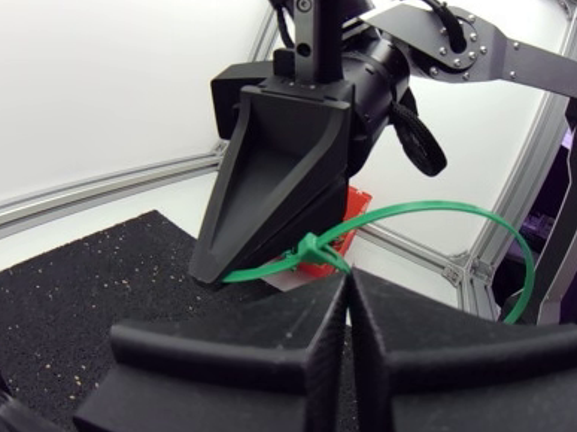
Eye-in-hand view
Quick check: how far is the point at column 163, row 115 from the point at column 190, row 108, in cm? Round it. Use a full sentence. distance from the point at column 163, row 115 to the point at column 190, row 108 is roughly 8cm
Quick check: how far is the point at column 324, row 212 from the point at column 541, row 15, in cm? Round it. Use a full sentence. distance from the point at column 324, row 212 to the point at column 541, row 15 is roughly 81cm
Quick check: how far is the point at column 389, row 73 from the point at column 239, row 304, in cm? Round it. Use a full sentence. distance from the point at column 389, row 73 to the point at column 239, row 304 is roughly 36cm
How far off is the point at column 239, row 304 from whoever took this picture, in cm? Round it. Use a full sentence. The camera is separated from the point at column 239, row 304 by 45cm.
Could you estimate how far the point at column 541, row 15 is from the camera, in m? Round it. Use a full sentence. The distance between the lens and the point at column 541, row 15 is 0.51m.
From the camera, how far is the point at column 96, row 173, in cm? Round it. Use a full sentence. The point at column 96, row 173 lies at roughly 57cm from the camera.
